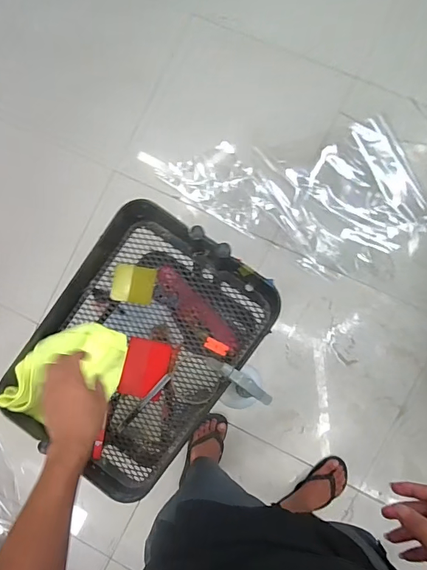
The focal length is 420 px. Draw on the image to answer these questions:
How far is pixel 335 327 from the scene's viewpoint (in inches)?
57.54

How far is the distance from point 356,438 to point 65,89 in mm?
1554

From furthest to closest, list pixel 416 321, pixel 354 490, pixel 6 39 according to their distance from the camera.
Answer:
pixel 6 39 → pixel 416 321 → pixel 354 490

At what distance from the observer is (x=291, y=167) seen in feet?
5.039

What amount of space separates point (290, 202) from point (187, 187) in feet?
1.123

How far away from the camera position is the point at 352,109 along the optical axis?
5.255ft

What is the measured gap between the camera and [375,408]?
139.8cm

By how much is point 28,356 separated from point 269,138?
1.218 meters

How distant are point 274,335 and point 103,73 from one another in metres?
1.098

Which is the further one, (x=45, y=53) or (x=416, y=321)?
(x=45, y=53)

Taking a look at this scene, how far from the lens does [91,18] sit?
165.2 cm

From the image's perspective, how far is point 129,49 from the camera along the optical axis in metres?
1.650

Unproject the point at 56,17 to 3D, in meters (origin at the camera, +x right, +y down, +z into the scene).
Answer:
(-0.581, -0.922, 1.644)

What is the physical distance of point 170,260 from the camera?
3.096 ft

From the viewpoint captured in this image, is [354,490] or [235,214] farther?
[235,214]

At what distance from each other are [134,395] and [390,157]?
48.41 inches

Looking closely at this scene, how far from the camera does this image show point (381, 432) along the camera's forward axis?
1.370 m

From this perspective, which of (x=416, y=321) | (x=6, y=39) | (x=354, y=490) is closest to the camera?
(x=354, y=490)

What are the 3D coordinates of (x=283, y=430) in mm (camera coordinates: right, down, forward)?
(226, 490, 1367)

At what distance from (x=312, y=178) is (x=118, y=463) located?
3.764 ft

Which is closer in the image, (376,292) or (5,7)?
(376,292)

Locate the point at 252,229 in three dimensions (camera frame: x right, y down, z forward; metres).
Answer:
(0.112, -0.160, 1.500)

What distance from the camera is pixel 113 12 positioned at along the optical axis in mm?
1661
